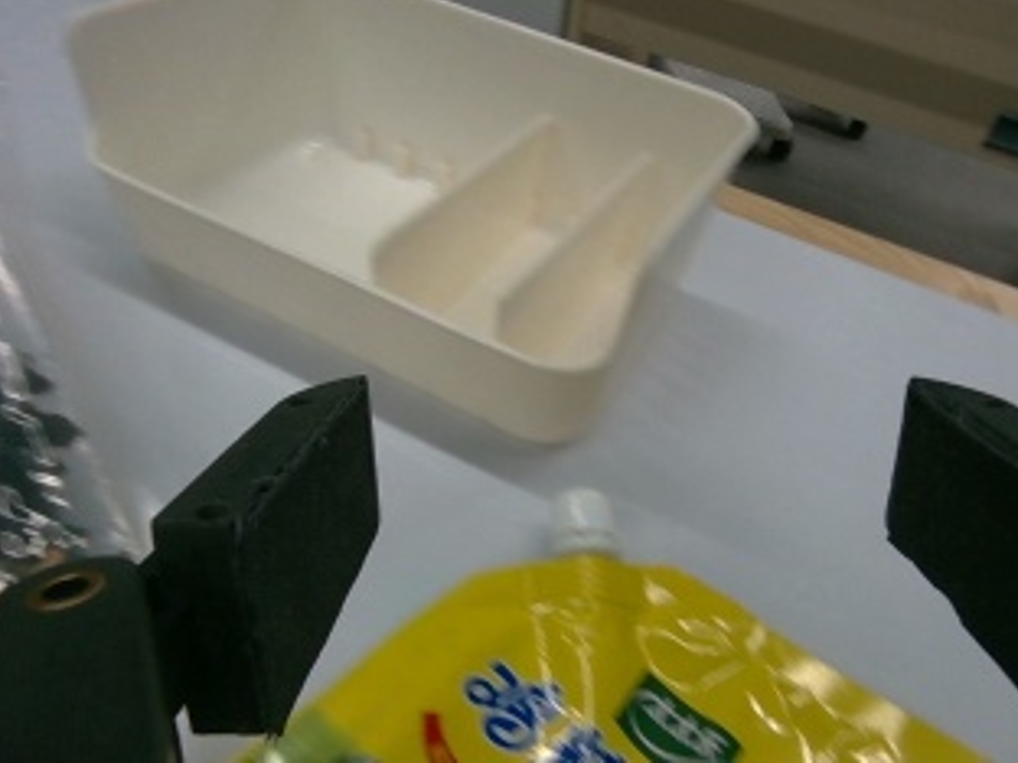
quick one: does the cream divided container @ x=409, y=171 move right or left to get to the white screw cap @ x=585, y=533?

Right

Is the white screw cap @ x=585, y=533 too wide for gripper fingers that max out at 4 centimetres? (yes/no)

No

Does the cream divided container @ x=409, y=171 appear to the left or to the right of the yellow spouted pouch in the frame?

Left

